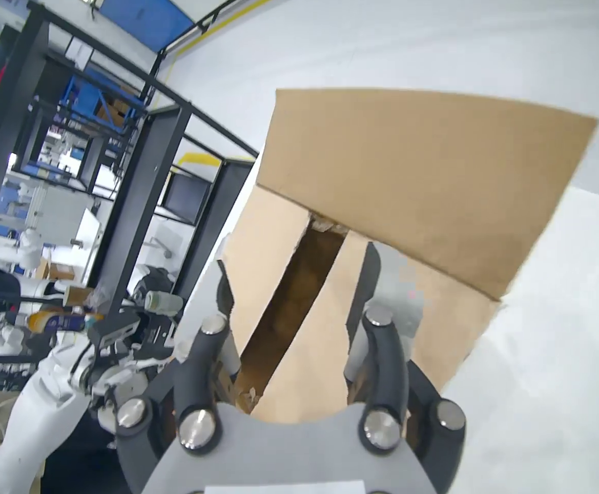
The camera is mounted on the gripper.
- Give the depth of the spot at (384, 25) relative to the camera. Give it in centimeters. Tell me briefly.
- About 127.6 cm from the camera.
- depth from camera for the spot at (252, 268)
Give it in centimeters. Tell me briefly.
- Maybe 31.5 cm.
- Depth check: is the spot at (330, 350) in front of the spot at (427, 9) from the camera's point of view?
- yes
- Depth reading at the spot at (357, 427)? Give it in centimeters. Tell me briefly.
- 5.7 cm, roughly.
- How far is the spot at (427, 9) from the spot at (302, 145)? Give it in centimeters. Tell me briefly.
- Roughly 152.4 cm in a straight line.
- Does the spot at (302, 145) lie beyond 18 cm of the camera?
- yes
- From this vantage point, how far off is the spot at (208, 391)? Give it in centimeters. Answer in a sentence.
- It's about 6.5 cm away.
